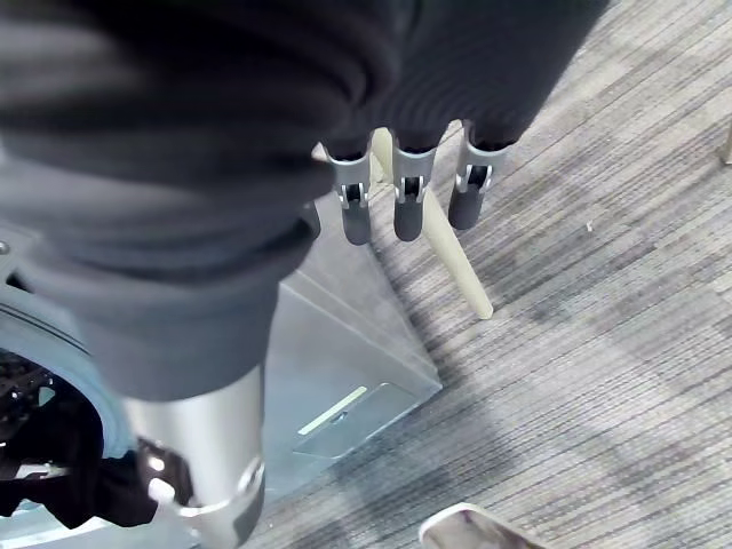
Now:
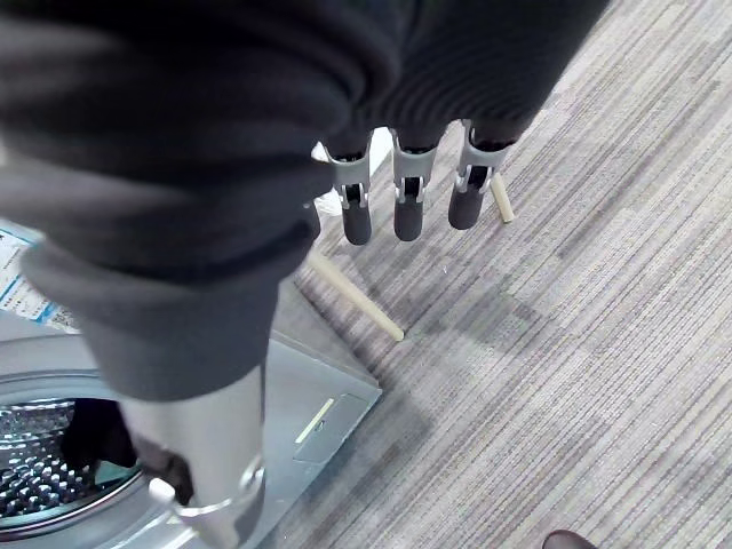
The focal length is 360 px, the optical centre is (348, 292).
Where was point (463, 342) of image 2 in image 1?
[601, 350]
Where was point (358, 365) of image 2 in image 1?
[411, 337]
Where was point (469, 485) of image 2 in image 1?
out of view
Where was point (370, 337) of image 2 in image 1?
[437, 302]
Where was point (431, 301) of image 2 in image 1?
[553, 270]
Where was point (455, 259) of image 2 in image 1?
[613, 211]
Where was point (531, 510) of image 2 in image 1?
out of view
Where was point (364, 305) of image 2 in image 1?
[451, 253]
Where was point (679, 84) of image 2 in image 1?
out of view
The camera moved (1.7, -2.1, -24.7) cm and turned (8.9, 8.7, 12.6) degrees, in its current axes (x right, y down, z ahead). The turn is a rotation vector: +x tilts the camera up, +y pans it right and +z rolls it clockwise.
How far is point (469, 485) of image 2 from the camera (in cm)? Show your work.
Same point in image 1: out of view, so can't triangulate
Depth by eye ≈ 57.7 cm
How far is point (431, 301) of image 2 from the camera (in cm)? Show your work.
Same point in image 1: (553, 270)
Lens distortion: small
Without the rotation = (553, 270) rotated by (-8.9, -8.7, -12.6) degrees = (482, 290)
Parallax in x = 482 − 431 = 51 px
Pixels from centre = 482 − 348 = 134 px
Depth = (focal length × move right − pixels from centre × move ahead) ÷ parallax = (360 × 1.7 − 134 × (-24.7)) ÷ 51 = (612 − (-3309.8)) ÷ 51 = 3921.8 ÷ 51 = 76.9 cm
